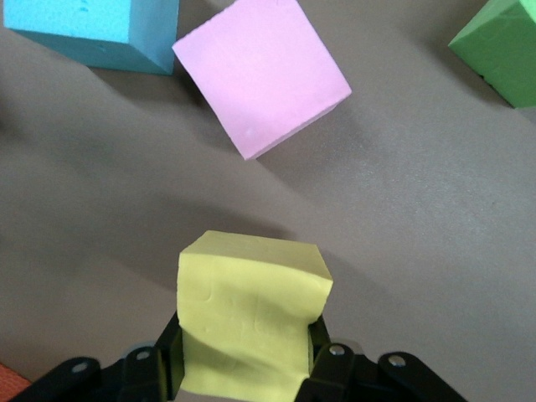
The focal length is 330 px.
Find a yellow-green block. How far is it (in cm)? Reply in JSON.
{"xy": [252, 292], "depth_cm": 13.0}
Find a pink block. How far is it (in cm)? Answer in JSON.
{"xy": [257, 60], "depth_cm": 14.8}
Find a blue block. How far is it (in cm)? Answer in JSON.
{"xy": [129, 35], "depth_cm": 15.0}
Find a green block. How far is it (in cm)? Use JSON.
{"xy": [496, 43], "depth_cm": 16.8}
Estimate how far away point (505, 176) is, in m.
0.207
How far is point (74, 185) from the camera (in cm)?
22.2
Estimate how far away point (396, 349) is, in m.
0.227
